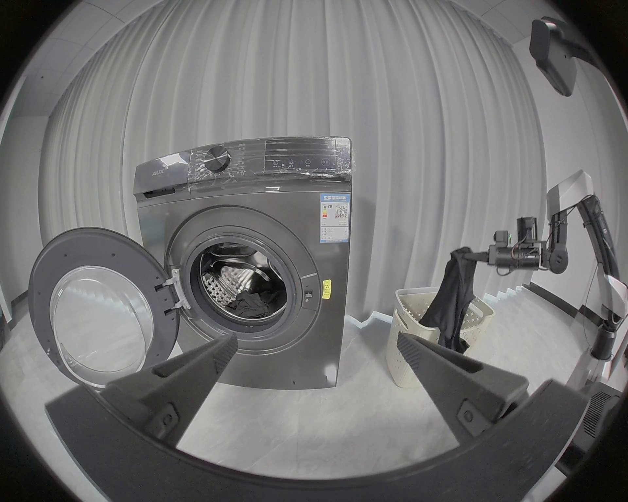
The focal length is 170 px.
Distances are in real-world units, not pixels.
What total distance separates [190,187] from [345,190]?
1.213 feet

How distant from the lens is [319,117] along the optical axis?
70.6cm

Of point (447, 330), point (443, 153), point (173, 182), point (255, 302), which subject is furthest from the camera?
point (443, 153)

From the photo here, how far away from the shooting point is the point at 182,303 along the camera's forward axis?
43.0 cm

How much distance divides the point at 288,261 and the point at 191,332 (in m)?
0.43

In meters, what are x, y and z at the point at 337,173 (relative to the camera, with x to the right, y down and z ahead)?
(0.050, -0.164, 0.343)

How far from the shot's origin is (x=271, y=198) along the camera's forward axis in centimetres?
36.2

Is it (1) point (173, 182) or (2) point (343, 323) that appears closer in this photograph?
(1) point (173, 182)

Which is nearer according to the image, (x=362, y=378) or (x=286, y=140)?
(x=286, y=140)

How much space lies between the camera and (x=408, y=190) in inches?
30.67

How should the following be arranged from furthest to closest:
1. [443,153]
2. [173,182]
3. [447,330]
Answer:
[443,153] → [447,330] → [173,182]

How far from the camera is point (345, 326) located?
0.96 m

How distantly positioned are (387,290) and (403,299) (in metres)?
0.30

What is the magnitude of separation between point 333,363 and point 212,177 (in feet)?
2.17

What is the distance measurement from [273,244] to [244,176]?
172 millimetres

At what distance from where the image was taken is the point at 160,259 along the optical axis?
0.40 metres

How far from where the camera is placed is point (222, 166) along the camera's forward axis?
1.056 feet

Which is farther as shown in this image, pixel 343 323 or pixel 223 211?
pixel 343 323

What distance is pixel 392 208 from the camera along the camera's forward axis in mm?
839

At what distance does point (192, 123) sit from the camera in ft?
2.21

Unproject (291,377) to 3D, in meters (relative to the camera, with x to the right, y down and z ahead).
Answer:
(-0.083, 0.471, 0.533)

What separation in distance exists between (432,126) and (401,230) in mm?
609

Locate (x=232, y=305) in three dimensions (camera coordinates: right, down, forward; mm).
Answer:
(-310, 212, 595)
